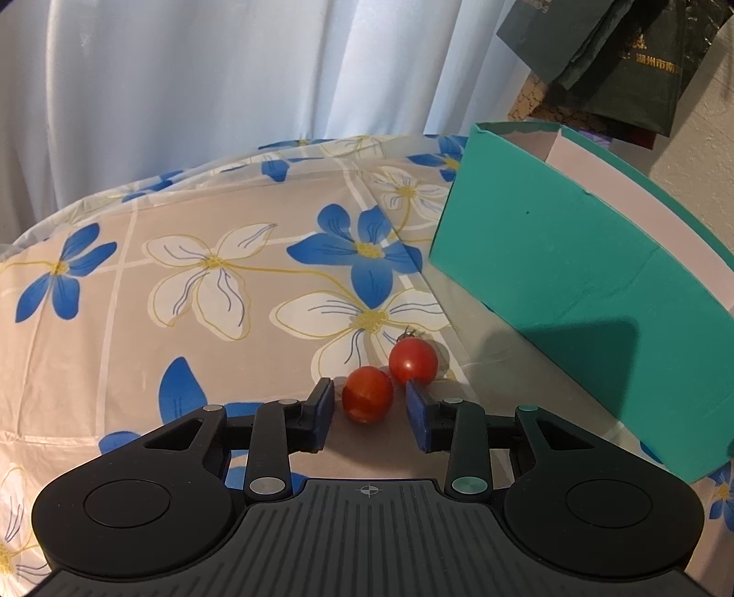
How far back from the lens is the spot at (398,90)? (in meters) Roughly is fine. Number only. 0.40
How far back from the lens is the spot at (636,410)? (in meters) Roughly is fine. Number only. 0.17
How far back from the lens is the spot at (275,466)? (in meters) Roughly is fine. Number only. 0.07
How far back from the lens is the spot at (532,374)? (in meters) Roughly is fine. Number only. 0.20
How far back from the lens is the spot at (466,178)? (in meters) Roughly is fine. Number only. 0.20
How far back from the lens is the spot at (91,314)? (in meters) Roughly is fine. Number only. 0.17
